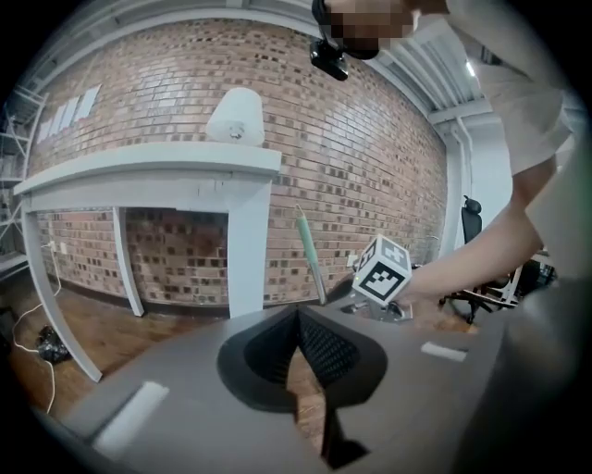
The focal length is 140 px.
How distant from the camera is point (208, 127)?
0.346 meters

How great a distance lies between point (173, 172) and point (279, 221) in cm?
67.3

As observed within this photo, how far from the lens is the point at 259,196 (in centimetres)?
17.3

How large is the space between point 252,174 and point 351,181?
933 mm

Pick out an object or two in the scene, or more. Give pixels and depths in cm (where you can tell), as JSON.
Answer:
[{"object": "lamp", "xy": [237, 117], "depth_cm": 33.5}, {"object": "broom", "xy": [307, 255]}]

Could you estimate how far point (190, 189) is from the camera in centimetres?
14.5

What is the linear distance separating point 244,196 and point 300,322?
0.504 feet

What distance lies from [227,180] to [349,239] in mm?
978

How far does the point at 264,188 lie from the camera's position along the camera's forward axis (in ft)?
0.567

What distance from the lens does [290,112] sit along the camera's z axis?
68.4cm

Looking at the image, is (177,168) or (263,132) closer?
(177,168)

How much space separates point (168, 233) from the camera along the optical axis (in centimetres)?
59.6

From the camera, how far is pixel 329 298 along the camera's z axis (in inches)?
11.62

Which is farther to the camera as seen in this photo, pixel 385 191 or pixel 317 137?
pixel 385 191

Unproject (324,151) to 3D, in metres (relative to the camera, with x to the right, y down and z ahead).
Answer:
(0.186, -0.556, 0.806)

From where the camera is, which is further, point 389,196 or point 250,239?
point 389,196

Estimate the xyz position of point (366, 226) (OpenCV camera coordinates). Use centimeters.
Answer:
(57.1, -8.7, 104.0)

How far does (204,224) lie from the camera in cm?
66.0
